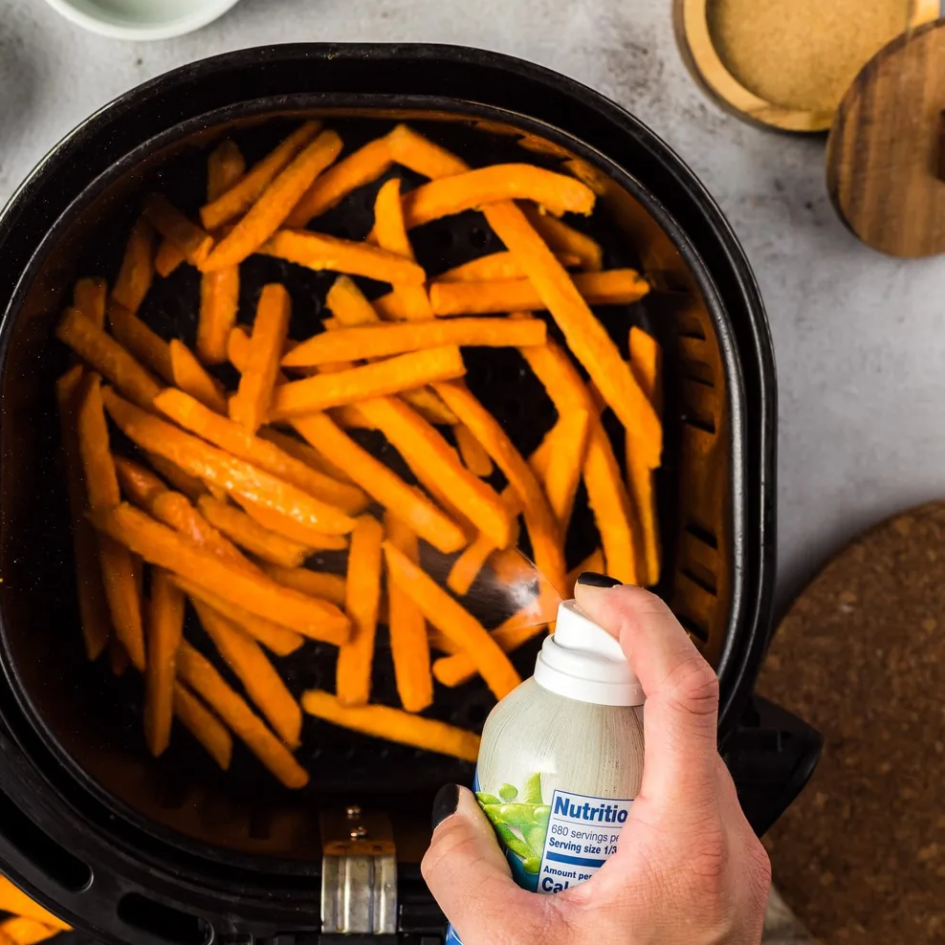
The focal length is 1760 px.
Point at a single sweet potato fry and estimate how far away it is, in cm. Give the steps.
Location: (81, 519)
Edges: (68, 371), (96, 657)
Apparent size = √((96 − 68)² + (657 − 371)²) = 287 px
Physical size ≈ 8.9 cm
Distance = focal length × physical size ÷ apparent size = 1760 × 8.9 ÷ 287 = 54.6 cm
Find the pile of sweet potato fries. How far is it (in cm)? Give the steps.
Location: (311, 457)
Edges: (145, 736), (579, 179)
Apparent size = √((579 − 145)² + (736 − 179)²) = 706 px
Physical size ≈ 22.2 cm
Distance = focal length × physical size ÷ apparent size = 1760 × 22.2 ÷ 706 = 55.3 cm
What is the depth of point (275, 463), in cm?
54.7
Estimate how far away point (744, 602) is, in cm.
49.4
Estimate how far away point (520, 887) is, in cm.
42.6
